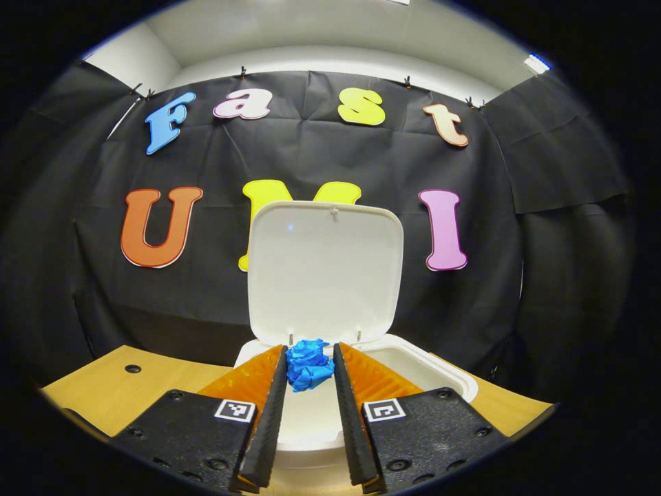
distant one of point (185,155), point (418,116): Point (418,116)
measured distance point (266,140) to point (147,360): 85 centimeters
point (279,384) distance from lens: 9 centimeters
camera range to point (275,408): 7 centimeters
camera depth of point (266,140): 59 centimeters
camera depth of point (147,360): 39 centimeters
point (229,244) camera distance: 54 centimeters
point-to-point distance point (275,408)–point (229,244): 54 centimeters
